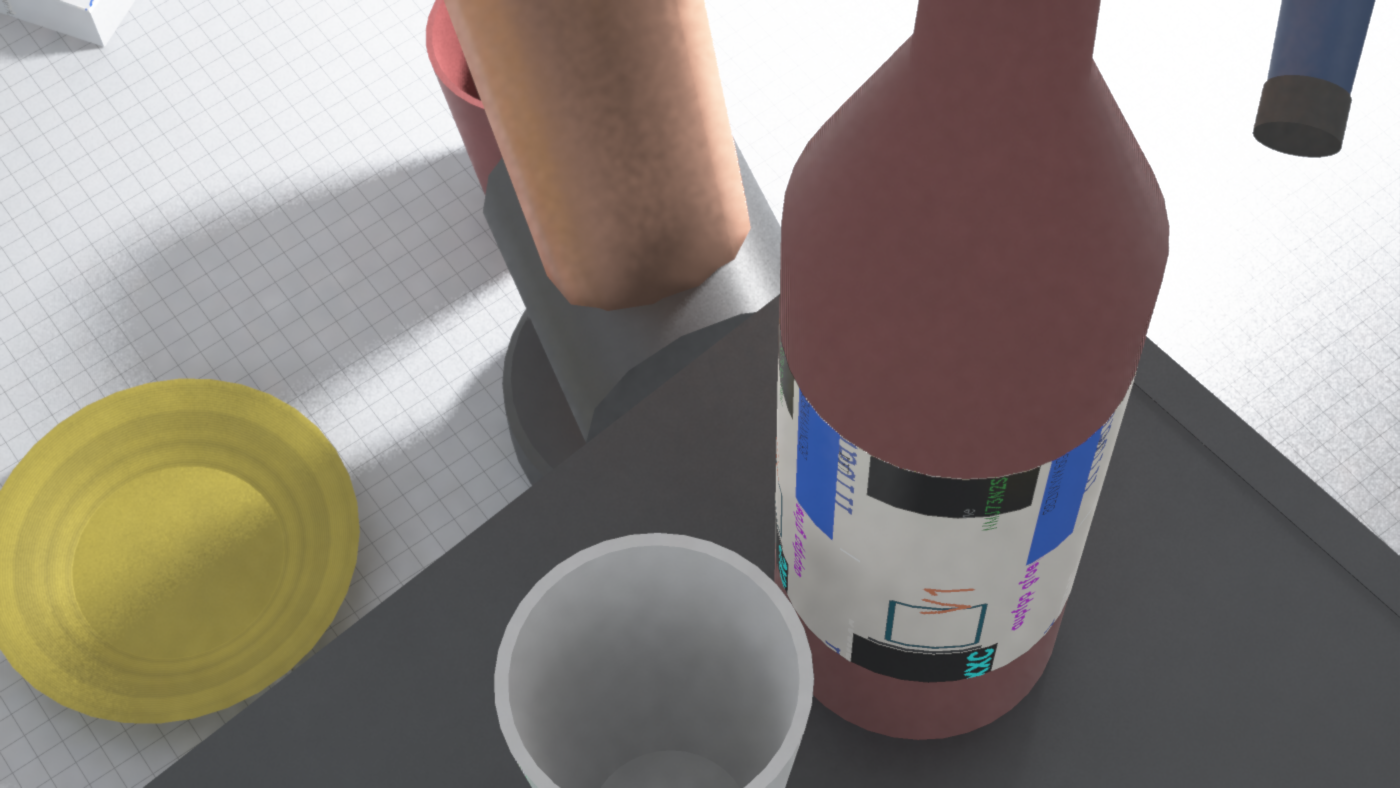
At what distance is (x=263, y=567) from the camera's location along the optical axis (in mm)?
950

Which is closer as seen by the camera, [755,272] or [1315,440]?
[755,272]

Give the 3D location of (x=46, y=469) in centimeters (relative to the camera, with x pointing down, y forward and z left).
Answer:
(3.2, 96.1, 27.8)

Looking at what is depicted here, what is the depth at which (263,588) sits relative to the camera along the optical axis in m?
0.95

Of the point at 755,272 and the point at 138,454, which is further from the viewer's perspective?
the point at 138,454

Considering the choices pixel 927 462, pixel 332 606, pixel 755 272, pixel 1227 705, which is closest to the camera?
pixel 927 462

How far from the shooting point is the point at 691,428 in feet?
2.08

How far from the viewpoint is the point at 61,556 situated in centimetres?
95.2

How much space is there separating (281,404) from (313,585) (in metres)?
0.09

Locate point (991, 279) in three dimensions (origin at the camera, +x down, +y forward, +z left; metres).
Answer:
(-0.021, 0.408, -0.053)

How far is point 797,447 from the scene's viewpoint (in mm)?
489

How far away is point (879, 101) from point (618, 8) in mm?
280

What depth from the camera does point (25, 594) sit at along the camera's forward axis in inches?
36.87

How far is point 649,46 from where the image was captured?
0.70m

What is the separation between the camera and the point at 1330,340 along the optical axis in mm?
997

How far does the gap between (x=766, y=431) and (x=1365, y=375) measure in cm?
45.0

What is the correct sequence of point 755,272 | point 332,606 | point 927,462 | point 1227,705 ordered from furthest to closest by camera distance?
point 332,606 → point 755,272 → point 1227,705 → point 927,462

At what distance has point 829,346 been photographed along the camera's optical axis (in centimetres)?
43.6

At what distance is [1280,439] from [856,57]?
0.27 m

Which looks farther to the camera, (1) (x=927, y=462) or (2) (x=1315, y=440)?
(2) (x=1315, y=440)

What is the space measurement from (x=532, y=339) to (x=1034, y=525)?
1.661 feet

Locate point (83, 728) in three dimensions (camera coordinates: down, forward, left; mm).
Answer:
(137, 921, 252)

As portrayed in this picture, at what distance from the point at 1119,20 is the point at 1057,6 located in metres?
0.75
